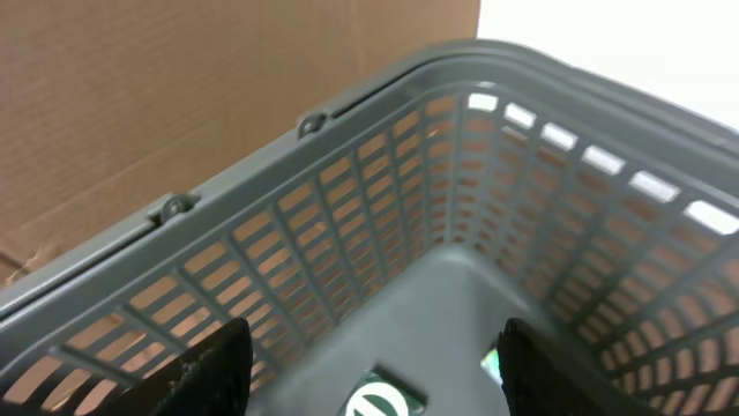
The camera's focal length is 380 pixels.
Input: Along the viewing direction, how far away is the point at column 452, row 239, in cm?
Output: approximately 44.5 cm
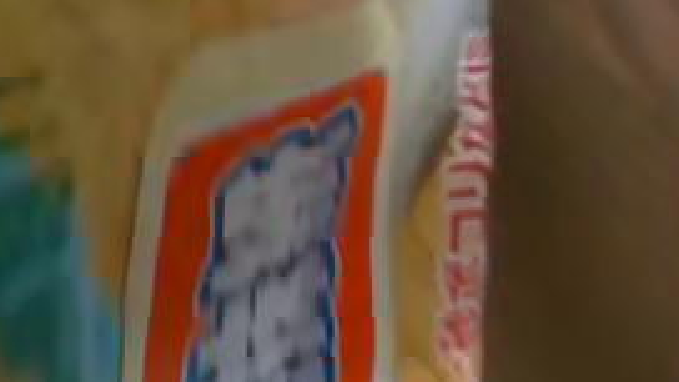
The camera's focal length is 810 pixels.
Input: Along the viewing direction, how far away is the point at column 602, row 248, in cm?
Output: approximately 20.5 cm
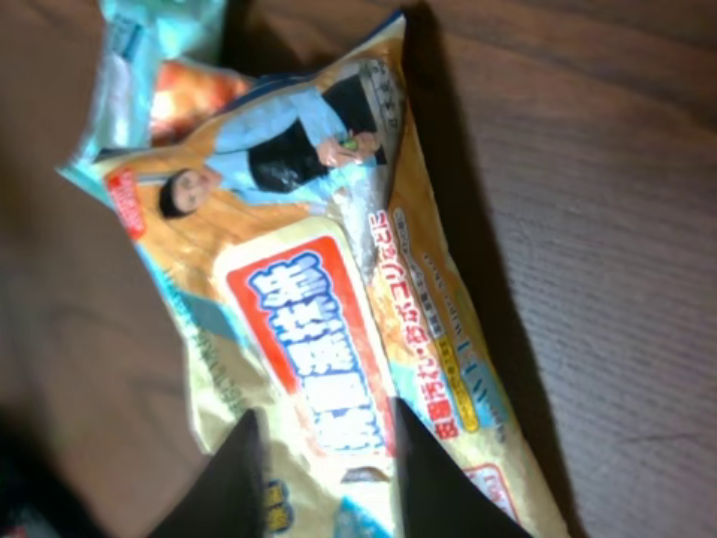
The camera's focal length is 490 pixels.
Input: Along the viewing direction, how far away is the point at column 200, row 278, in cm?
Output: approximately 17.1 cm
